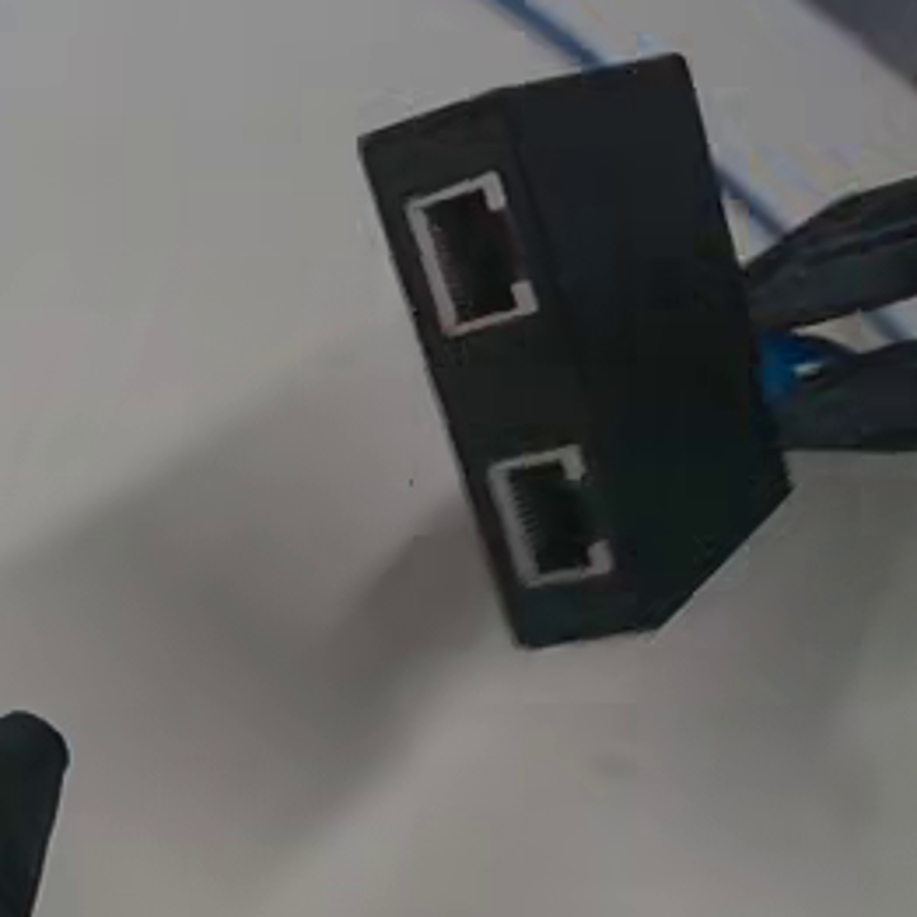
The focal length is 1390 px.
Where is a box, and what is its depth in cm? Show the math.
Position in the image: (586, 334)
Endpoints: (517, 84), (659, 625)
Apparent size = √((659 - 517)² + (625 - 84)²) = 559 px
Actual size ≈ 5.8 cm
Depth = focal length × actual size / apparent size = 1390 × 5.8 / 559 = 14.4 cm
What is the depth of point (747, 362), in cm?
16.7
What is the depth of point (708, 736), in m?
0.247
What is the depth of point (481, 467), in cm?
14.8
